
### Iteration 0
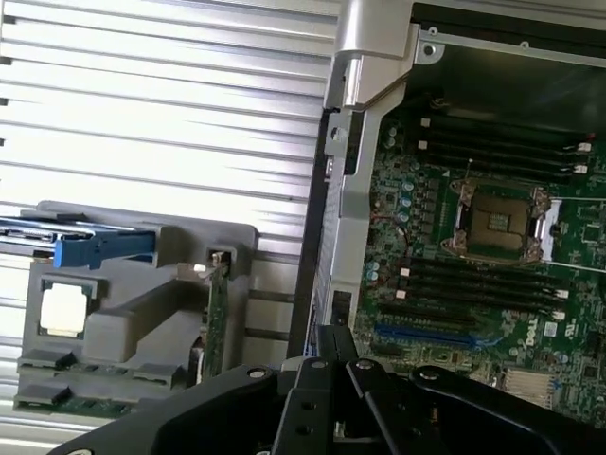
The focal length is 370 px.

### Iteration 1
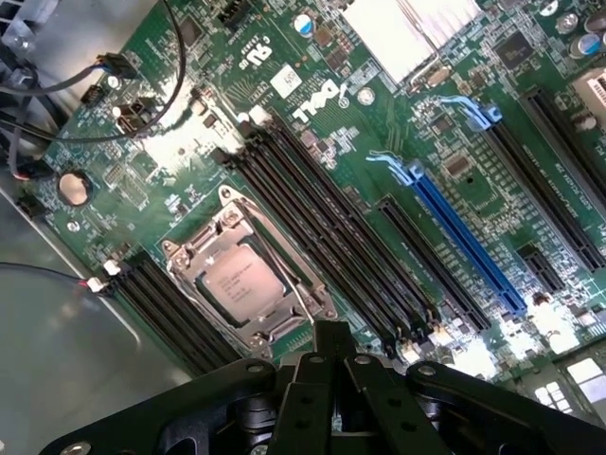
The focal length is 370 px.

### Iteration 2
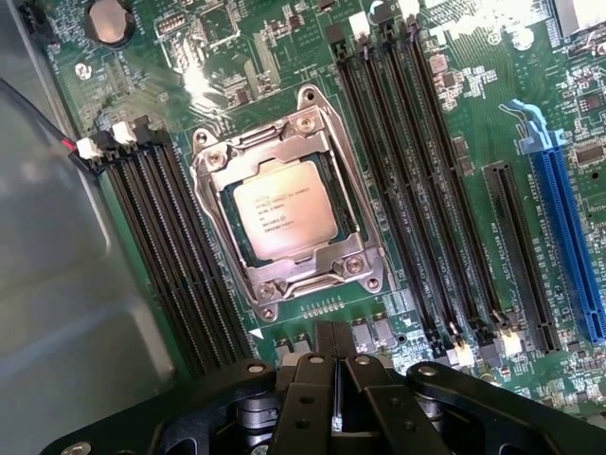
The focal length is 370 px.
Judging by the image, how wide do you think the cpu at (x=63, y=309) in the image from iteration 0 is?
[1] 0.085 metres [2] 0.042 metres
[2] 0.042 metres
